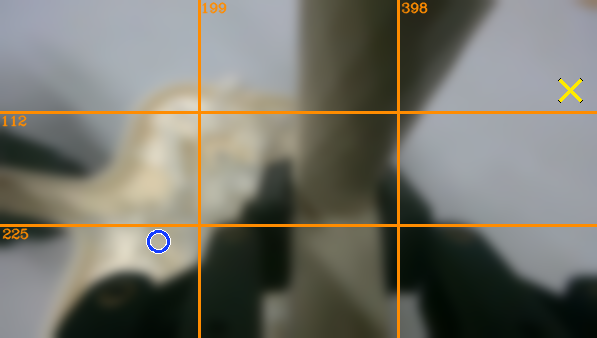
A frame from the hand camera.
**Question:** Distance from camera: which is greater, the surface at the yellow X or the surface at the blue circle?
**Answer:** The surface at the yellow X

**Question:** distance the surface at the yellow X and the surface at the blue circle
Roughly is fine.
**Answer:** 295 mm

